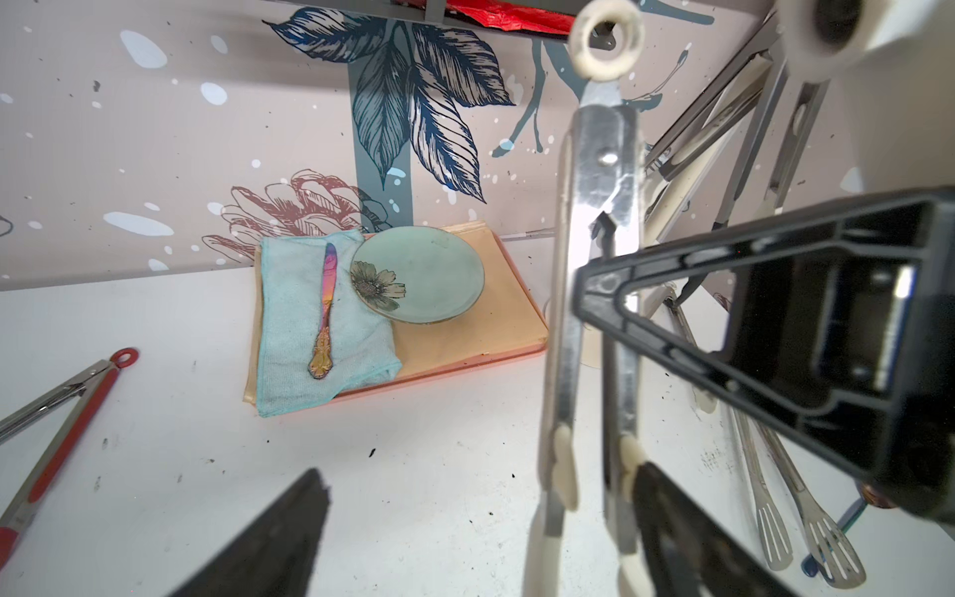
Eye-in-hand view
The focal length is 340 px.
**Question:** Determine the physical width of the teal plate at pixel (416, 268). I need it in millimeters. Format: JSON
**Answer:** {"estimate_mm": 194}

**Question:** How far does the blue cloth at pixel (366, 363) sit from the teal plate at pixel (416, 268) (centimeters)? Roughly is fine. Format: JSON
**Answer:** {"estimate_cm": 19}

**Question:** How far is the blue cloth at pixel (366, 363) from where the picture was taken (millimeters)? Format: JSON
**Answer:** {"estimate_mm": 372}

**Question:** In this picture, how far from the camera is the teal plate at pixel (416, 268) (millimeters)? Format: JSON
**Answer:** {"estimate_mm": 525}

